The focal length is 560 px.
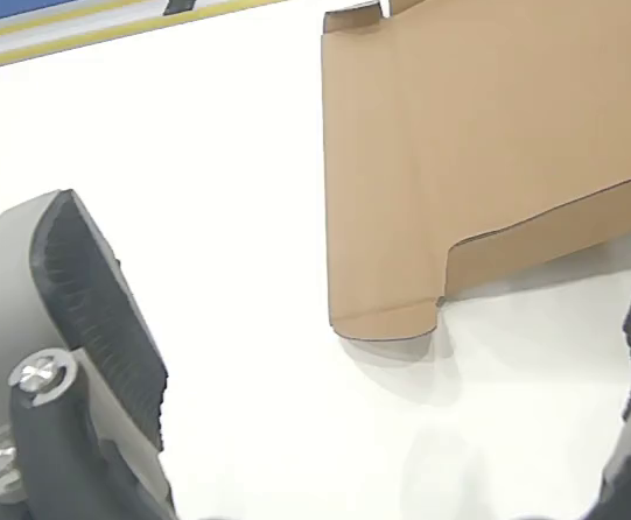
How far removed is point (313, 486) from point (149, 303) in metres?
0.163

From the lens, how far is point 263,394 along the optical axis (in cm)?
31.3

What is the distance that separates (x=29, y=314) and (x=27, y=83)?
0.590 metres

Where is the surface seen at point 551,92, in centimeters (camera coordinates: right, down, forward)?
(14.8, -10.4, 33.0)

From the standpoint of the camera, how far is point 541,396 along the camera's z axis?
0.272 m

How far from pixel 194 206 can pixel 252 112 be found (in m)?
0.105

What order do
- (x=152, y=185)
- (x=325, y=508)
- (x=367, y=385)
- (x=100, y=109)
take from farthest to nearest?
(x=100, y=109) > (x=152, y=185) > (x=367, y=385) > (x=325, y=508)

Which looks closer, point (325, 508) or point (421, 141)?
point (325, 508)

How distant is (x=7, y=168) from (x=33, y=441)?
491 mm

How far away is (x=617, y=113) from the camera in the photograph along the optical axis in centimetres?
29.5

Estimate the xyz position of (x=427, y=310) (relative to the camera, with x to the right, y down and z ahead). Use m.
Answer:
(0.059, 0.027, 0.296)

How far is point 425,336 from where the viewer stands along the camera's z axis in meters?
0.308

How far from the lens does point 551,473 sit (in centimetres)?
25.2

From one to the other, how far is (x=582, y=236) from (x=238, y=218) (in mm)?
230

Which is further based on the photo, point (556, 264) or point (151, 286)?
point (151, 286)

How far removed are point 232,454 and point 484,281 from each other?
15.6 centimetres

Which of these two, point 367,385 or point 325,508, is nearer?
point 325,508

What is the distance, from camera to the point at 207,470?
11.74 inches

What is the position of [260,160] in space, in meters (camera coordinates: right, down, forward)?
(-0.042, -0.076, 0.430)

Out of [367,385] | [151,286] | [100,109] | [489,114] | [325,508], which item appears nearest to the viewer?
[325,508]

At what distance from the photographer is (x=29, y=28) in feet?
8.728

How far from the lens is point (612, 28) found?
1.100ft

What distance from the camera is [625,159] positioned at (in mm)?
272
